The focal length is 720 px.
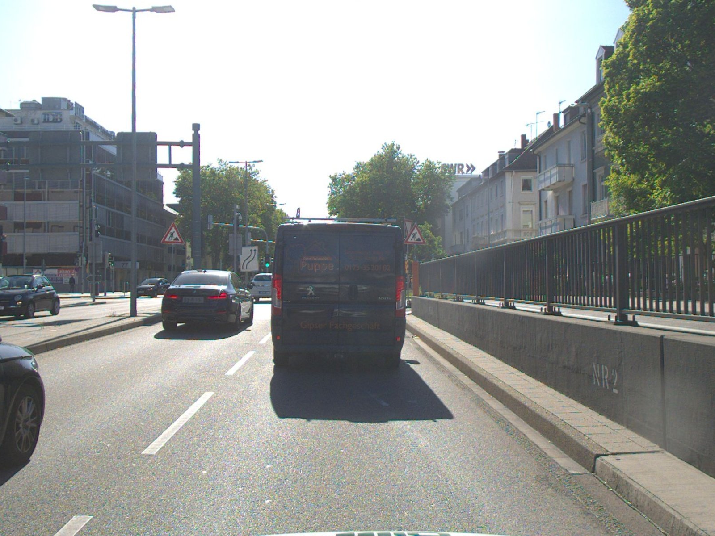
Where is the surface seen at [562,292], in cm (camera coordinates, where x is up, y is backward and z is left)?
(-30, -917, -260)

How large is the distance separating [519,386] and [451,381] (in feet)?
5.02

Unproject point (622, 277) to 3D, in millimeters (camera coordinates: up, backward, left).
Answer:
(-92, -7260, -2658)

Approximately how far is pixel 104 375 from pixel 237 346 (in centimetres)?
431

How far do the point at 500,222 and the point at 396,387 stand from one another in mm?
67060

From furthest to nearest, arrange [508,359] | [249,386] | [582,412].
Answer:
[508,359], [249,386], [582,412]

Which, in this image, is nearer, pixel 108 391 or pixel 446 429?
pixel 446 429

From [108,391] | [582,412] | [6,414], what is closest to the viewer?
[6,414]

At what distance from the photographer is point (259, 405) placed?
8013 millimetres

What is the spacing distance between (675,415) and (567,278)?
363 centimetres

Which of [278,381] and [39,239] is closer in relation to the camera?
[278,381]

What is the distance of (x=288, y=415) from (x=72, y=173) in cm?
2657

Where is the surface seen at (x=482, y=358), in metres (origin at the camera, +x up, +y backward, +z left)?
(-1.34, -11.26, -1.95)

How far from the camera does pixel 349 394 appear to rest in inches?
349

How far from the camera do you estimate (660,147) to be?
23.2 meters

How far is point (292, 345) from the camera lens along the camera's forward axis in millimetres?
10412

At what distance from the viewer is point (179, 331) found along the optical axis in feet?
57.1

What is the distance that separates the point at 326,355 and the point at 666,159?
16.6m

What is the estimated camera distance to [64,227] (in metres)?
78.2

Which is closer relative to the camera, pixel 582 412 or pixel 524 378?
pixel 582 412

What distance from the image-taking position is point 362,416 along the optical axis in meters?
7.45

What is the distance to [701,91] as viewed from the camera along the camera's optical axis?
70.4 ft

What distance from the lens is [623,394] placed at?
640 cm
